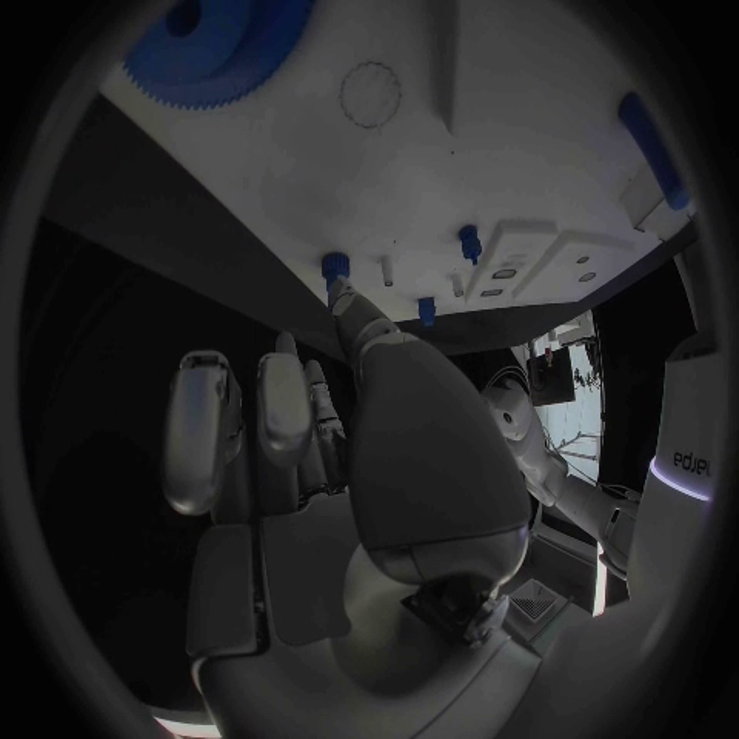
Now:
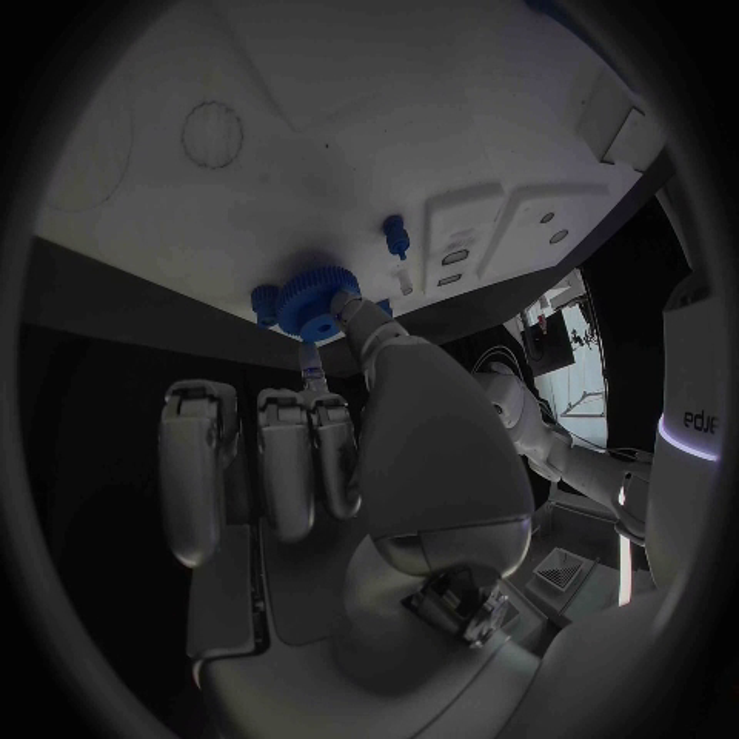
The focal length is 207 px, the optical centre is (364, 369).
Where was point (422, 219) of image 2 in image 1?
[490, 235]
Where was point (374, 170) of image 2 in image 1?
[475, 185]
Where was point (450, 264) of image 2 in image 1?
[498, 278]
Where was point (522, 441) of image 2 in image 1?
[524, 457]
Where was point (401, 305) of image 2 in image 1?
[442, 306]
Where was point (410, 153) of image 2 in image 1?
[504, 182]
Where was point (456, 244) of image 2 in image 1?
[509, 263]
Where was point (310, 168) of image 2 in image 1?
[432, 164]
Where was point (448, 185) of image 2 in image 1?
[519, 215]
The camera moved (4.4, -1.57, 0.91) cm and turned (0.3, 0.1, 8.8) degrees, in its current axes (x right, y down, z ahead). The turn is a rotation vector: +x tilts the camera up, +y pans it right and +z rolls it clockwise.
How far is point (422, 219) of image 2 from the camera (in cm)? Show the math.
Match in image 1: (490, 235)
Lens distortion: too large to triangulate
Estimated depth ≈ 11.8 cm
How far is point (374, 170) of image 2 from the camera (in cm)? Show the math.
Match in image 1: (475, 185)
Lens distortion: too large to triangulate
Estimated depth ≈ 8.0 cm
